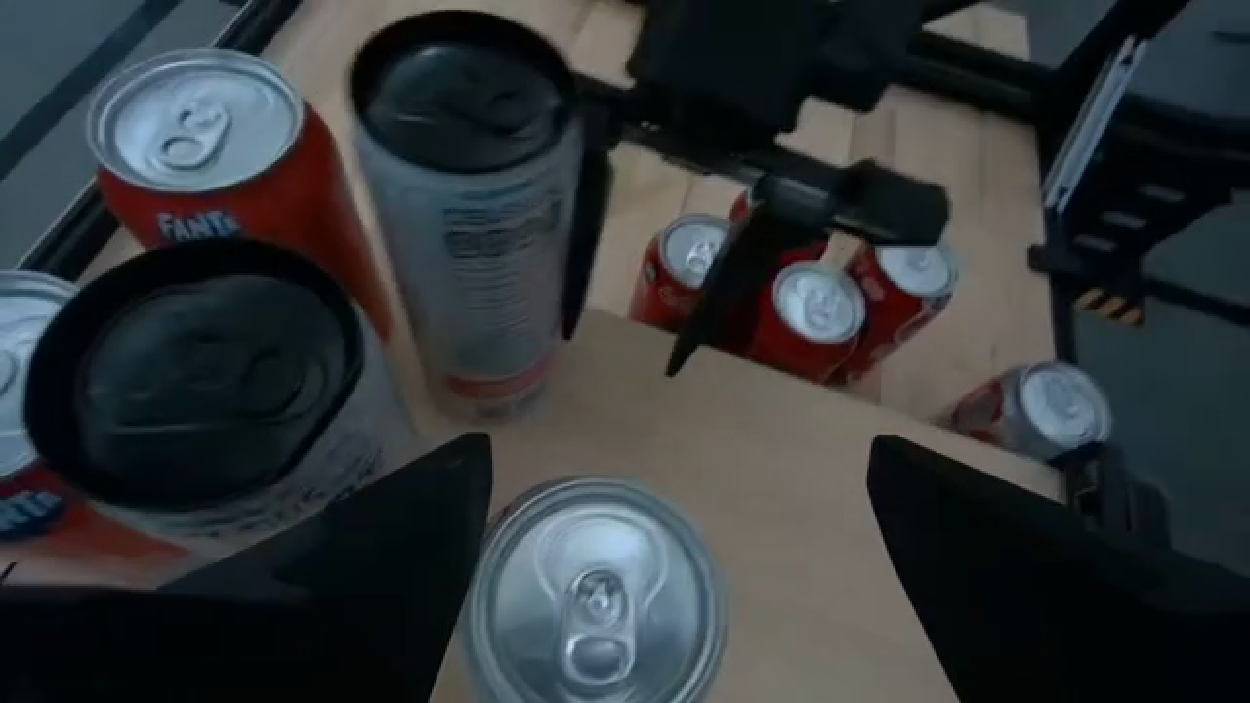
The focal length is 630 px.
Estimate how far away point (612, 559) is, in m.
0.141
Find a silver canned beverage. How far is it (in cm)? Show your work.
Location: (461, 81)
Endpoints: (384, 230), (572, 196)
Size in pixels = √((572 − 384)² + (230 − 196)²) = 191 px
Actual size ≈ 4.7 cm
Depth = focal length × actual size / size in pixels = 630 × 4.7 / 191 = 15.5 cm
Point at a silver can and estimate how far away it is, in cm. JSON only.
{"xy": [219, 418], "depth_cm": 11.0}
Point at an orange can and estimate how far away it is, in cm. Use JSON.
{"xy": [209, 139], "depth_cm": 17.1}
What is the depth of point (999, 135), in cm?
63.9
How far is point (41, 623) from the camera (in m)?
0.035
